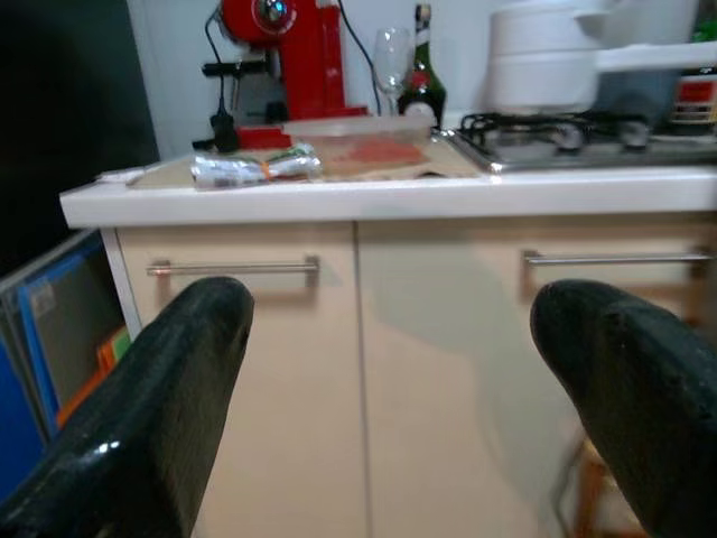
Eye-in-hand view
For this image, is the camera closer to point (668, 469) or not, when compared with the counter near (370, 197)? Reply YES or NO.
YES
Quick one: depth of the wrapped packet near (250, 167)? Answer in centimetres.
47.5cm
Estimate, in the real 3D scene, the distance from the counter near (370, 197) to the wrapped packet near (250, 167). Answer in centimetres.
12.9cm
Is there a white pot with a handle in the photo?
Yes, there is.
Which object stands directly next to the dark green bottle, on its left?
A clear stemmed glass.
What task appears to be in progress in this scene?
A gripper approaching a kitchen counter, possibly to pick something up.
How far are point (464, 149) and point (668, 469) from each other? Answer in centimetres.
58.6cm
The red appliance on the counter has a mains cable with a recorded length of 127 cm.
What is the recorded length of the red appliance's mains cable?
The recorded length of the mains cable is 127 cm.
